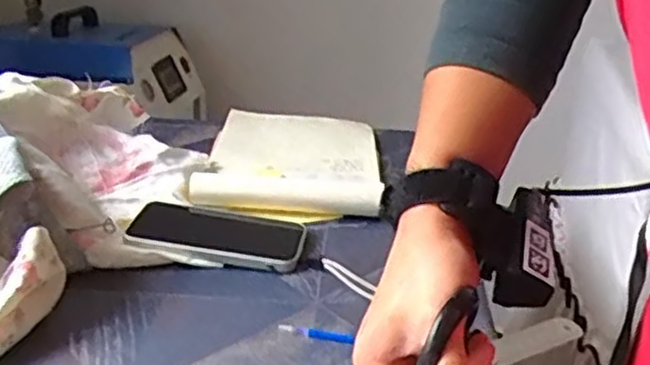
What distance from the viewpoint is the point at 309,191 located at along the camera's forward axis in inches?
28.53

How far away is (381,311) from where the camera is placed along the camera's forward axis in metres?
0.371

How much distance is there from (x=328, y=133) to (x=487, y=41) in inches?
18.77

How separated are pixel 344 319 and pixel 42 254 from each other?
0.228 m

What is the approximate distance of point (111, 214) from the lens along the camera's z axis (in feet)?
2.158

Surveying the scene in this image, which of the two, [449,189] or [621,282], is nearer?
[449,189]

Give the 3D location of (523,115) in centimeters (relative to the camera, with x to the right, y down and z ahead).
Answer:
(11.8, -4.0, 42.5)

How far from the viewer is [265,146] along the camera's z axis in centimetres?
83.0

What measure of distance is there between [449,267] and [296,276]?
0.263 metres

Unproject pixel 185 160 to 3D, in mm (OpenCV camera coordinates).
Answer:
(-145, -22, 749)

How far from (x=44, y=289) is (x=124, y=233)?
4.62 inches

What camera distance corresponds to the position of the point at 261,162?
787 millimetres

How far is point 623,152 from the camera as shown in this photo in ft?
3.116

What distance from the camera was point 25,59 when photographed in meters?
1.211

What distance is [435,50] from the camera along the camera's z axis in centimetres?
43.1

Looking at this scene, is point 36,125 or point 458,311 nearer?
point 458,311

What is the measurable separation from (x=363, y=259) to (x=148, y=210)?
8.06 inches

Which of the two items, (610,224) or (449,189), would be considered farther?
(610,224)

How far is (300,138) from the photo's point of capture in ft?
2.841

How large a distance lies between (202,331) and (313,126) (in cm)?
40.9

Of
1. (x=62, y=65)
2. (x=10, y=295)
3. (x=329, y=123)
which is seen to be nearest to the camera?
(x=10, y=295)

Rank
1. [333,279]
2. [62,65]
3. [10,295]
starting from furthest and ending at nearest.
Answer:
1. [62,65]
2. [333,279]
3. [10,295]

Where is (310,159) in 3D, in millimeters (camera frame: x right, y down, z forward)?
(-16, -25, 797)
